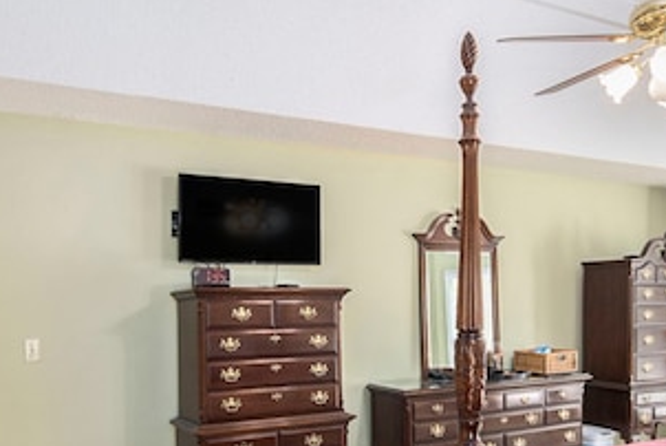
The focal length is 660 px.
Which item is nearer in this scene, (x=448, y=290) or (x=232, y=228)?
(x=232, y=228)

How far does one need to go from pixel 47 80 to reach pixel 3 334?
1298mm

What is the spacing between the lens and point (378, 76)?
147 inches

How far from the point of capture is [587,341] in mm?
5167

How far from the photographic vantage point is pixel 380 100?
12.4ft

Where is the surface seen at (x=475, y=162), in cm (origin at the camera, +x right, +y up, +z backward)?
(44, 18, -208)

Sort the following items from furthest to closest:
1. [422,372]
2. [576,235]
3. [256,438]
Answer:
[576,235]
[422,372]
[256,438]

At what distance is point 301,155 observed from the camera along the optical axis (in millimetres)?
4240

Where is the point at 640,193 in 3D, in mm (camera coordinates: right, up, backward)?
(2638, 235, -5713)

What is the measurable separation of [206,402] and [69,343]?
0.82 m

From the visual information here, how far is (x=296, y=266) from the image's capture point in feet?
13.5

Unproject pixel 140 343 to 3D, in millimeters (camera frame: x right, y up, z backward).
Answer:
(-1077, -681, -3673)

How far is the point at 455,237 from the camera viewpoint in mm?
4707

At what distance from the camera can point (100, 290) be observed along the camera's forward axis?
3608mm

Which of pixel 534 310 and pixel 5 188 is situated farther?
pixel 534 310

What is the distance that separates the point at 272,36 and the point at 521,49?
152 cm

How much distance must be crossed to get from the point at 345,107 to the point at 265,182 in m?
0.69

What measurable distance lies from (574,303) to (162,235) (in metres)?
3.28

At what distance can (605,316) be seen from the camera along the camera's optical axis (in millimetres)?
5026

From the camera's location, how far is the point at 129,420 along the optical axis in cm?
359

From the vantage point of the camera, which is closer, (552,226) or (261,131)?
(261,131)

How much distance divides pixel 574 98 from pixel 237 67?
7.46ft

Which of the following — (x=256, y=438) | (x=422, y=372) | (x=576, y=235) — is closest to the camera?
(x=256, y=438)
